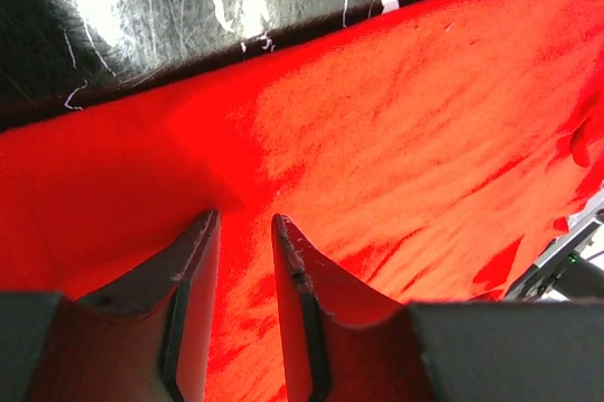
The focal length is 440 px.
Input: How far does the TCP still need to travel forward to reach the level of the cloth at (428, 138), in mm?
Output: 67 millimetres.
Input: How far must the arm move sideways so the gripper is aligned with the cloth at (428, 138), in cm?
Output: Probably 9.0 centimetres to the right.
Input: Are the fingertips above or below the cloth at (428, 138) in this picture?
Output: In the picture, the fingertips are below the cloth at (428, 138).
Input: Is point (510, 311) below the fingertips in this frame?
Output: Yes.
